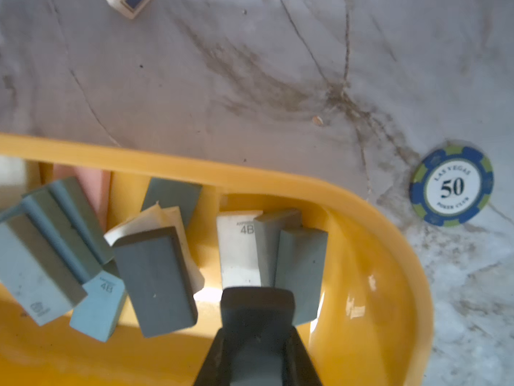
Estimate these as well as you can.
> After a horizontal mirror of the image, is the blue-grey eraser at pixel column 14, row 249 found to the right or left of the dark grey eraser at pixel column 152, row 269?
Right.
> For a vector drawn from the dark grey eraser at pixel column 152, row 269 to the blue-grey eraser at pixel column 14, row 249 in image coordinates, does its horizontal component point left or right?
Left.
